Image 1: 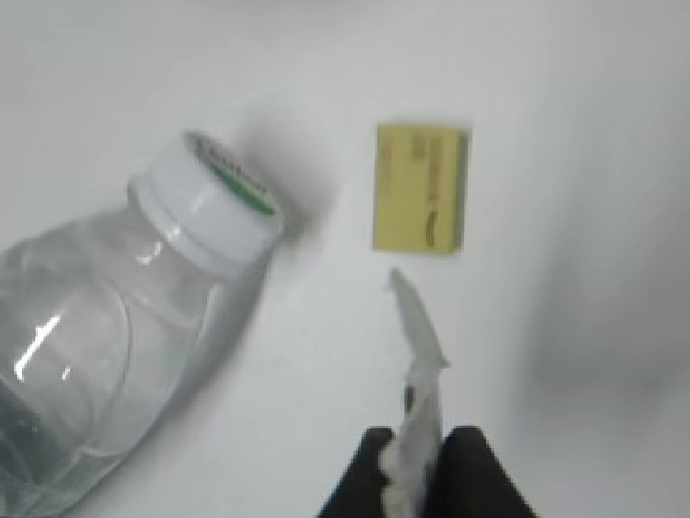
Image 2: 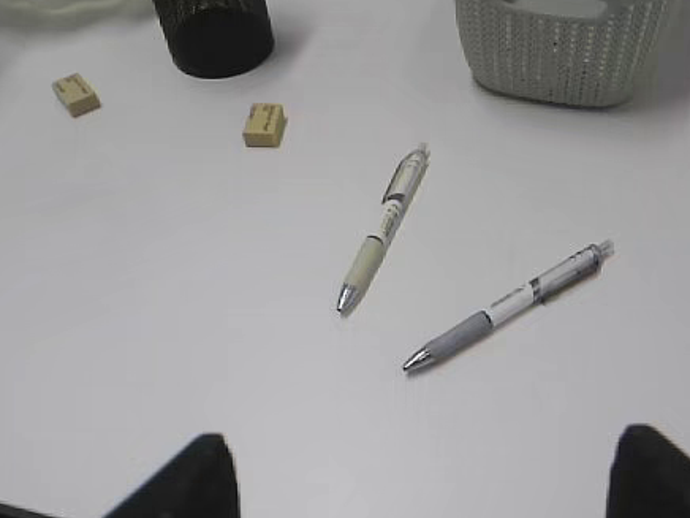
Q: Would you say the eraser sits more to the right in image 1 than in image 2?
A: Yes.
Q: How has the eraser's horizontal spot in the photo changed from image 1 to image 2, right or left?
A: Left.
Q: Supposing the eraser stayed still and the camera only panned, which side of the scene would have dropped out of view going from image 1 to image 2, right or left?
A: Left.
